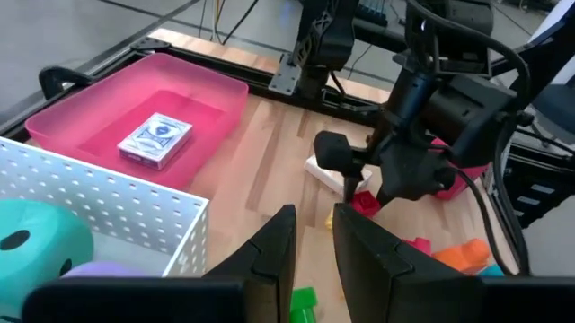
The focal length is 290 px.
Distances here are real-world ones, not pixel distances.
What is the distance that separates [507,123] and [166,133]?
0.423 m

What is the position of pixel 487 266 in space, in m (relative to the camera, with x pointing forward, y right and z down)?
(0.377, 0.259, 0.135)

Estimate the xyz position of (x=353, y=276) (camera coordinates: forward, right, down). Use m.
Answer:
(0.081, 0.018, 0.031)

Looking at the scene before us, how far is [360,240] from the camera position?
7.5 centimetres

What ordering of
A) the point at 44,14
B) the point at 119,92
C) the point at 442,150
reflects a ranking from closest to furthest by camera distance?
the point at 442,150 < the point at 119,92 < the point at 44,14

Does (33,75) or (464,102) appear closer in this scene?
(464,102)

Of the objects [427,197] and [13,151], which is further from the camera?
[427,197]

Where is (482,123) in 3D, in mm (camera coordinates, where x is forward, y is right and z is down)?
(249, 167, -35)

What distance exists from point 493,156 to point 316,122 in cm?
34.4

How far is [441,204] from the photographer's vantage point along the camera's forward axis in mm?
486

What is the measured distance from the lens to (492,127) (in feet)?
0.835

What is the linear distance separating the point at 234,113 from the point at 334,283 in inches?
11.80

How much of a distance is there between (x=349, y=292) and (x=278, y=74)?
0.600 metres

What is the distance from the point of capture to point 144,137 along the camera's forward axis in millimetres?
425

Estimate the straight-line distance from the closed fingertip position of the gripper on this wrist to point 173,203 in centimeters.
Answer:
18.5

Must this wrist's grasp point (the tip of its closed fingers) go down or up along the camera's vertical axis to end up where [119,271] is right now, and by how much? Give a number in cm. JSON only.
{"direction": "down", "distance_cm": 6.1}

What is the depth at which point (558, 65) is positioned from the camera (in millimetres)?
476

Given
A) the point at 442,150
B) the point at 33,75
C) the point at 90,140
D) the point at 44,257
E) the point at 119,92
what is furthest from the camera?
the point at 33,75

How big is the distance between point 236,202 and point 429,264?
0.358m

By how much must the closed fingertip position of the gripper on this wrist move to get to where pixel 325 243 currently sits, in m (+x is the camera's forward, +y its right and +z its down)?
(0.276, 0.037, 0.086)

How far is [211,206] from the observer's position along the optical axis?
1.280 ft

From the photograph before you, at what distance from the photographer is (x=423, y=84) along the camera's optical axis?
11.64 inches

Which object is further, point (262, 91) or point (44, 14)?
point (44, 14)

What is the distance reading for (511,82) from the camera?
52.2 centimetres

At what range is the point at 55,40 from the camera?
230.4 centimetres

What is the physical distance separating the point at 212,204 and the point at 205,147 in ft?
0.277

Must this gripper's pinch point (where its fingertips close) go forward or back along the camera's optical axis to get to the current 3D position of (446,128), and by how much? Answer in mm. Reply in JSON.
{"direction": "forward", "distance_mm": 166}
